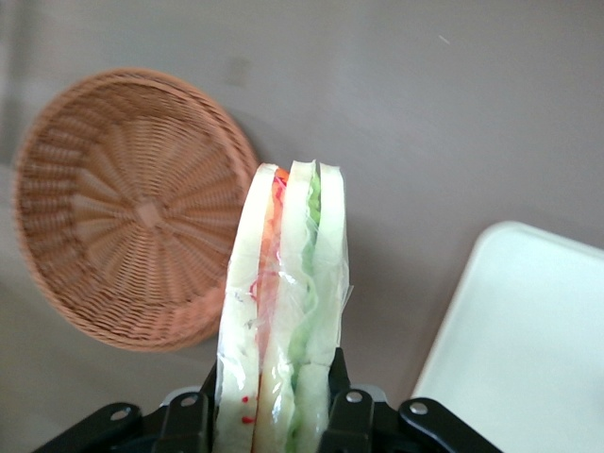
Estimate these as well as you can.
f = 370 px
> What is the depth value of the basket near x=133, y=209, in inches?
16.5 inches
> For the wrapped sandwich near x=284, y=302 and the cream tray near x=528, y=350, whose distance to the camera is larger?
The cream tray
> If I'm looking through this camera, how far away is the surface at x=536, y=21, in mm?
344 millimetres
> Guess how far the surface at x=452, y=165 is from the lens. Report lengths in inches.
14.6 inches
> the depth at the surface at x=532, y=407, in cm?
37.8 centimetres
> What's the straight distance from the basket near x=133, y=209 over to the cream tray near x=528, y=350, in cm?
45.4 centimetres
